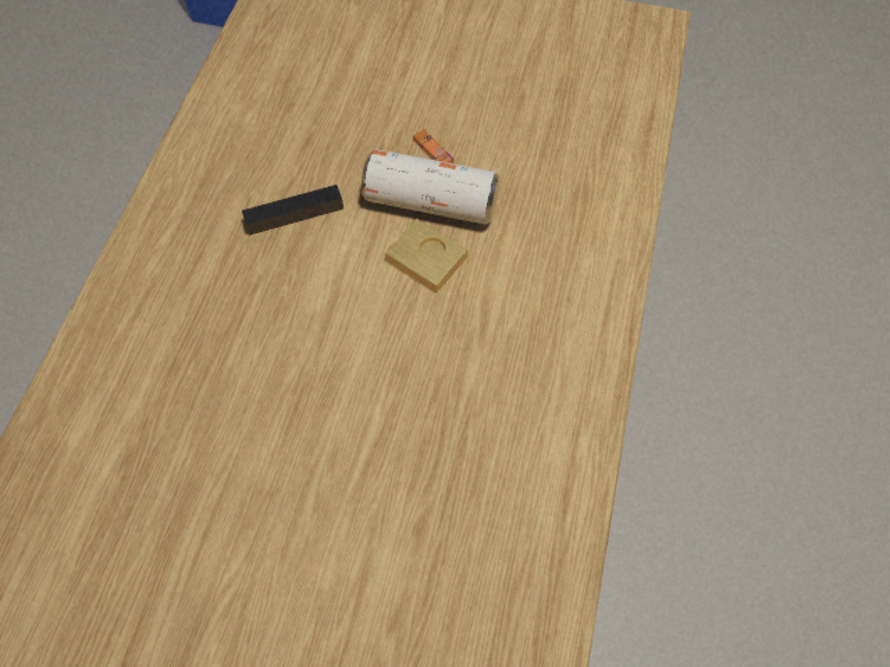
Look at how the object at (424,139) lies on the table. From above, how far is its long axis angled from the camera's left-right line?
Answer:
52°
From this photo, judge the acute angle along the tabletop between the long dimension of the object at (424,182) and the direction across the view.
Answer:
14°
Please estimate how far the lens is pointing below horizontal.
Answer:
63°
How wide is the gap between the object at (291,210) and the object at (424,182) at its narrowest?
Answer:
21 mm
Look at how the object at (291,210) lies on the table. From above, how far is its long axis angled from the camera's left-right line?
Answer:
19°
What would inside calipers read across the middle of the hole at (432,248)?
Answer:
26 mm
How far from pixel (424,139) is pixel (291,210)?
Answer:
168 mm
